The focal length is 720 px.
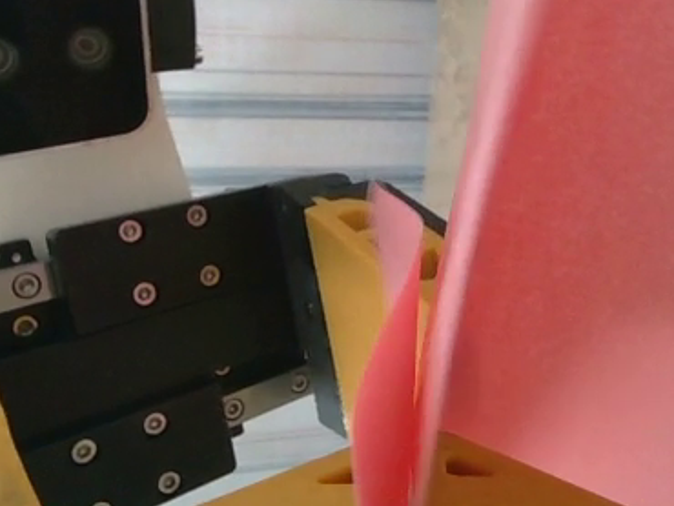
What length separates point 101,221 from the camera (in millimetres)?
164

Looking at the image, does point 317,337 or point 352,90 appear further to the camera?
point 352,90

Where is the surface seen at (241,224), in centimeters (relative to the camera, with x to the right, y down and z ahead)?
(-2.3, -0.7, 18.1)

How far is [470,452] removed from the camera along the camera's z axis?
0.085 meters

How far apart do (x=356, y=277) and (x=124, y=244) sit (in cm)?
5.3

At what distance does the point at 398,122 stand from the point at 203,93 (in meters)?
0.186

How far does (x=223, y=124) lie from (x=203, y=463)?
20.91 inches

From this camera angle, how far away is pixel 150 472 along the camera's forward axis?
0.570 feet

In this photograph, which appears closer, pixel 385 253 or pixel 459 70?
pixel 385 253

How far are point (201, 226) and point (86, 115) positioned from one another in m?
0.036

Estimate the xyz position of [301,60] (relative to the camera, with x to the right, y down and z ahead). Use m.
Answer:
(-0.032, -0.178, 0.660)

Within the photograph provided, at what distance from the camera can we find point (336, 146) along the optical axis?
2.298ft

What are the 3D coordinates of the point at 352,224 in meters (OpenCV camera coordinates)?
(0.004, -0.007, 0.165)

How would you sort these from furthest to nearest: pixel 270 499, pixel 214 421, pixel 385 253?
pixel 214 421
pixel 385 253
pixel 270 499

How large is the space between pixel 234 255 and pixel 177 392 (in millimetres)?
35

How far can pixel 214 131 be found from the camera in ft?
2.229

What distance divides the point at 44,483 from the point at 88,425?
1.4 cm

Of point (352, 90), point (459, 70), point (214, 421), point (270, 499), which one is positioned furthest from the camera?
point (352, 90)

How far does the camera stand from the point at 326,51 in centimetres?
66.0

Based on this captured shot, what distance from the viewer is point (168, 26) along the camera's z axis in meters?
0.162

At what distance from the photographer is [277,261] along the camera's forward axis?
0.187 meters

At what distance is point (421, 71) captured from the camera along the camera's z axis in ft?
2.227

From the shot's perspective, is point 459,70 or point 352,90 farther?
point 352,90
